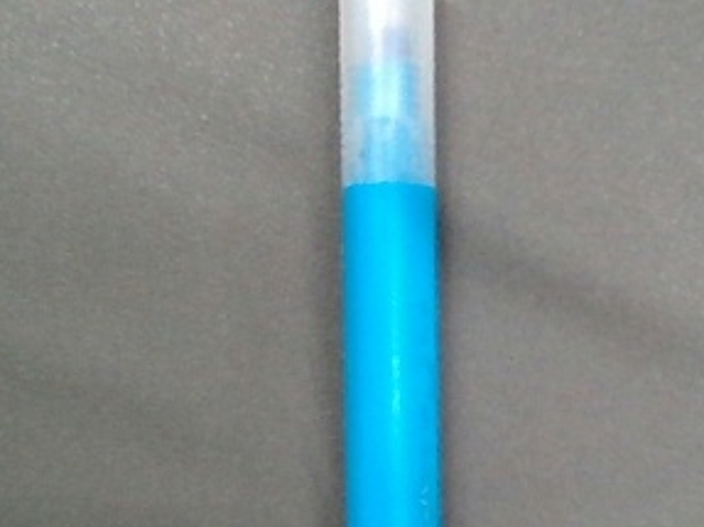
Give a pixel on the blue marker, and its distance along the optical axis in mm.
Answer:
(391, 361), 149 mm

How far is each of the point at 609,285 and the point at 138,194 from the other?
0.267ft

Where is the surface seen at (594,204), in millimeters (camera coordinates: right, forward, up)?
(41, 158, 10)

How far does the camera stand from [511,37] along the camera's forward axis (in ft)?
0.525

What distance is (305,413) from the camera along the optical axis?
0.162m

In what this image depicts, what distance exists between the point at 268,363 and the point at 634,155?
0.071 m

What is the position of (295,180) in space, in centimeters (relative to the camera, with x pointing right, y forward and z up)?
(-0.9, 16.3, 1.4)

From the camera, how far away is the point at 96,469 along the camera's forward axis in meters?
0.166

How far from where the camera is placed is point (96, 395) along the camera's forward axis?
0.166 meters

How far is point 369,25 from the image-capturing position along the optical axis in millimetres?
152

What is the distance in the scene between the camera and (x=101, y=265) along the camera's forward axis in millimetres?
166

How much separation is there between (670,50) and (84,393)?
0.379 ft

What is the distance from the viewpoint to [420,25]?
0.154 meters

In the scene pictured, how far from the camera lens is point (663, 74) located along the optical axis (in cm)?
15.7

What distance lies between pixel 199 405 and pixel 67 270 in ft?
0.106
